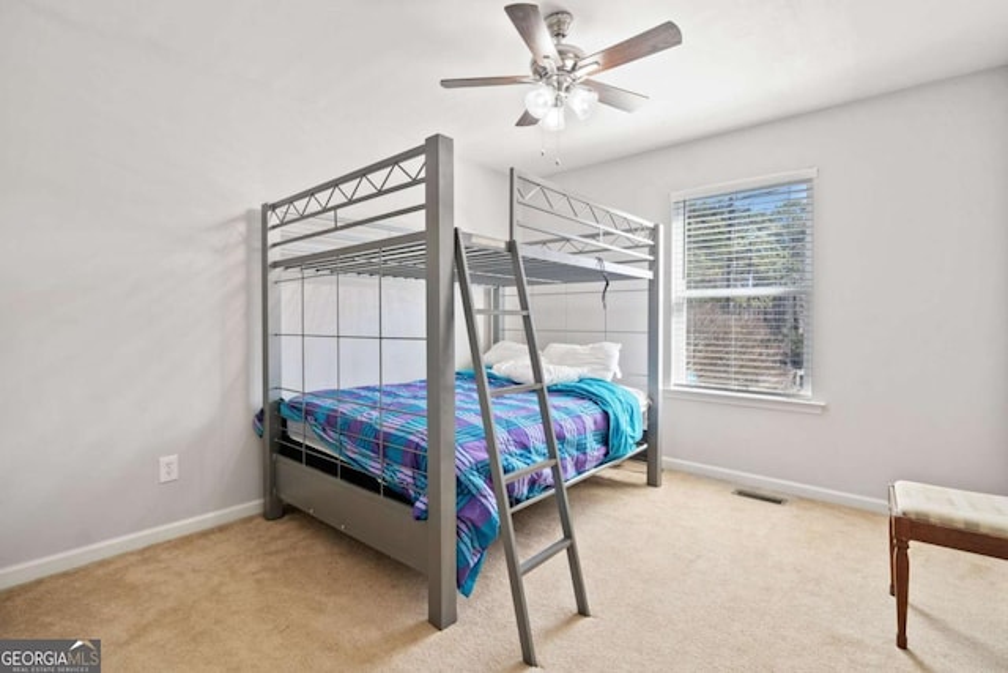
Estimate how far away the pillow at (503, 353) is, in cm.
388.9
